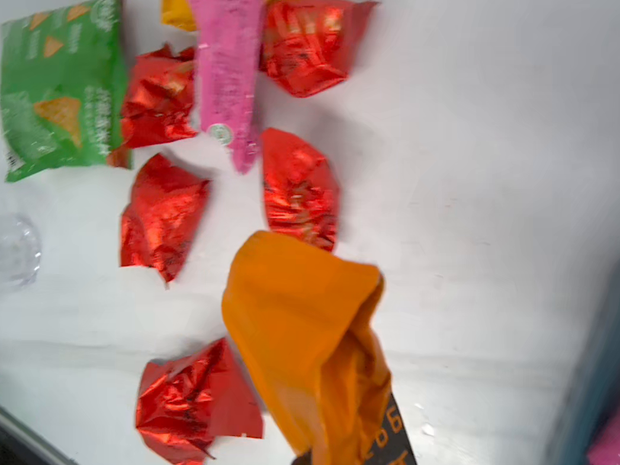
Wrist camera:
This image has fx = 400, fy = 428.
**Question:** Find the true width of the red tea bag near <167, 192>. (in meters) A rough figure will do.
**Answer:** It measures about 0.06 meters.

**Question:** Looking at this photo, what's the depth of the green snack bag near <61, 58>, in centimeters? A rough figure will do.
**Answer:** Approximately 30 centimeters.

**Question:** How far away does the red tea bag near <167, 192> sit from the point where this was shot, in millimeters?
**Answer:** About 292 millimeters.

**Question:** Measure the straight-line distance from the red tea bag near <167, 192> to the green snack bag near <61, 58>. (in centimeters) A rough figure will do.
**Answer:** About 13 centimeters.

